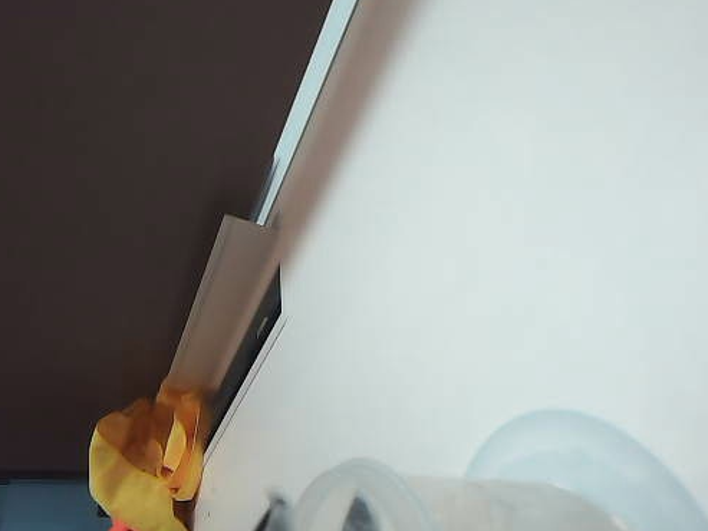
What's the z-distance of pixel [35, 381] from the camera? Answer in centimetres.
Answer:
89.7cm
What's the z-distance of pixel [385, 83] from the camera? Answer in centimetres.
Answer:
42.7cm
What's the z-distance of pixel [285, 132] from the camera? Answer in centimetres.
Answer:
60.8cm
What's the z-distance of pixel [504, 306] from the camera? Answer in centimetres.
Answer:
26.6cm
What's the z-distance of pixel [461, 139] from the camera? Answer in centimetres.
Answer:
31.9cm
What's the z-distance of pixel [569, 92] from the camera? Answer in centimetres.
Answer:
24.6cm
